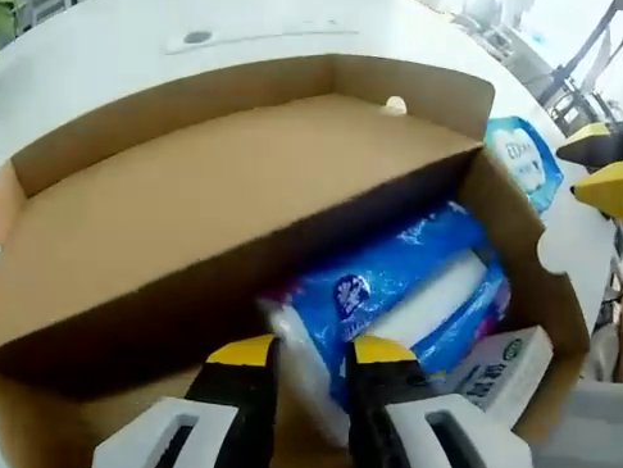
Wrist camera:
Q: What's the depth to the point at <195, 75> in inches?
A: Around 6.3 inches.
Q: Which of the point at <205, 200> and the point at <87, 280> is the camera farther from?
A: The point at <205, 200>.
Q: Judge whether the point at <254, 222> lies more than 1 inch away from the camera.
A: Yep.
Q: checking depth order, the point at <201, 172> or the point at <141, 91> nearer the camera?
A: The point at <201, 172>.
Q: The point at <312, 182> — depth in inches?
A: Around 4.0 inches.
Q: Distance between the point at <87, 280> and the point at <254, 222> please
I need it in inches.
A: Around 2.5 inches.
